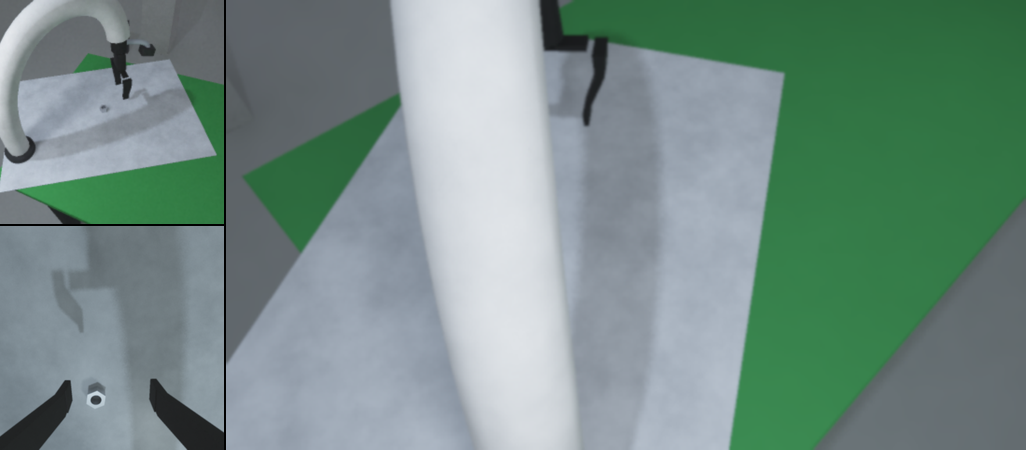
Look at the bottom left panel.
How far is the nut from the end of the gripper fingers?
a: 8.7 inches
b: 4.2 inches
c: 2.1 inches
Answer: b: 4.2 inches
